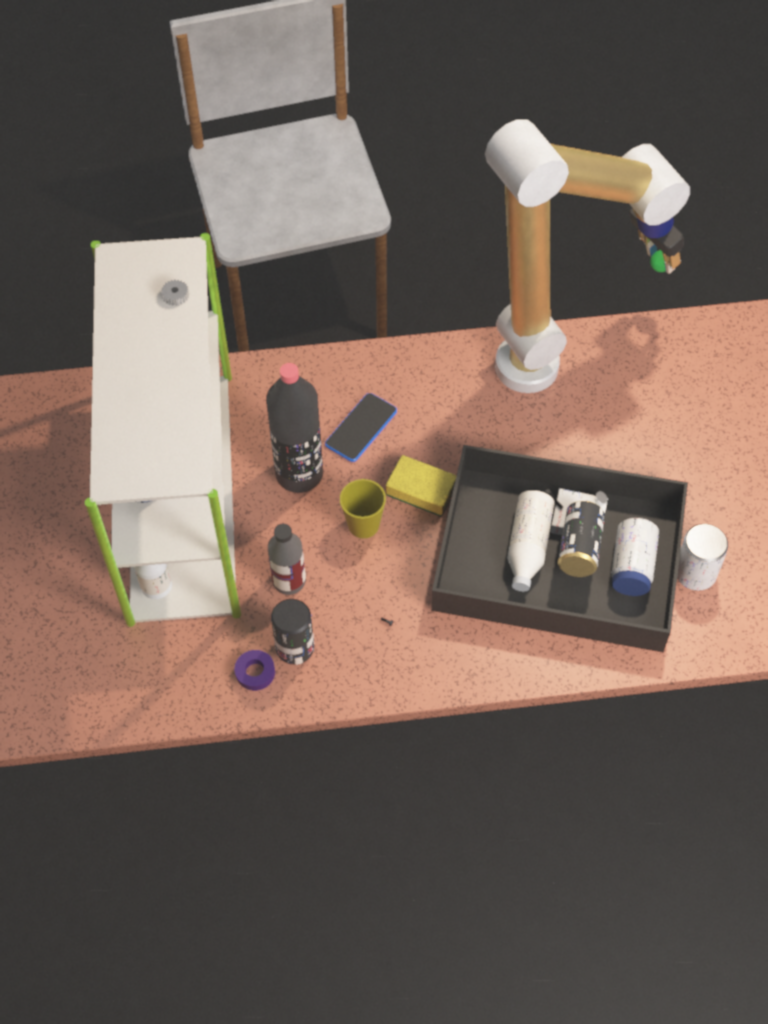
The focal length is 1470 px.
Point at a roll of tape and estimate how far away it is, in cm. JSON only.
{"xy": [257, 680], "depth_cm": 244.4}
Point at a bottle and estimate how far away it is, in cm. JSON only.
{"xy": [295, 431], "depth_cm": 248.7}
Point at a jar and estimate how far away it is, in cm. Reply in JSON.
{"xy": [634, 556], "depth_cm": 250.0}
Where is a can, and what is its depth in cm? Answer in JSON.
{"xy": [581, 538], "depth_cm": 248.2}
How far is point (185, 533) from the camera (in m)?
2.379
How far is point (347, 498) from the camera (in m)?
2.576
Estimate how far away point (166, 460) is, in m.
2.220
